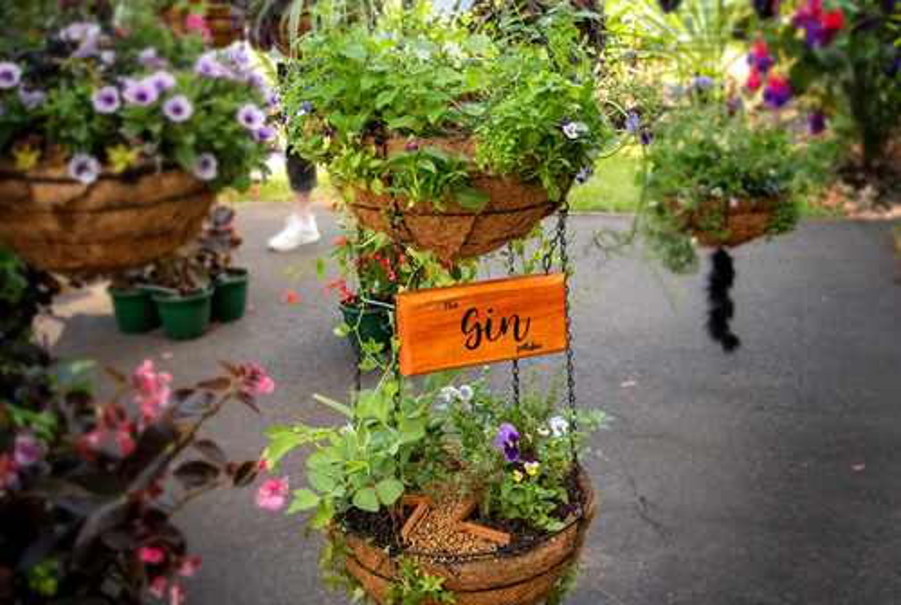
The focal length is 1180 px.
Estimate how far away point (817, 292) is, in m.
3.357
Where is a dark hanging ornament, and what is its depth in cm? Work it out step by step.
Pixel: (721, 301)
Endpoints: (719, 249), (723, 348)
Span in pixels = √((723 - 719)² + (348 - 249)²) = 99 px
Physical span ≈ 25.6 cm
Depth = focal length × physical span / span in pixels = 1180 × 25.6 / 99 = 305.1 cm
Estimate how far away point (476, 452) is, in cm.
177.1
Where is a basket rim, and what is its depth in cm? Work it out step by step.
Pixel: (489, 553)
Endpoints: (348, 532), (590, 506)
Span in pixels = √((590 - 348)² + (532 - 506)²) = 243 px
Physical span ≈ 35.1 cm
Depth = focal length × physical span / span in pixels = 1180 × 35.1 / 243 = 170.4 cm
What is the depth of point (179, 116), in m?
1.216
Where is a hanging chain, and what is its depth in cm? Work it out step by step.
Pixel: (393, 353)
Endpoints: (393, 195), (393, 555)
Span in pixels = 555 - 195 = 360 px
Physical span ≈ 54.2 cm
Depth = focal length × physical span / span in pixels = 1180 × 54.2 / 360 = 177.7 cm
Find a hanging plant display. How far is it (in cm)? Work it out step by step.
Pixel: (447, 125)
Endpoints: (285, 114), (613, 139)
Span in pixels = √((613 - 285)² + (139 - 114)²) = 329 px
Physical span ≈ 42.2 cm
Depth = focal length × physical span / span in pixels = 1180 × 42.2 / 329 = 151.4 cm
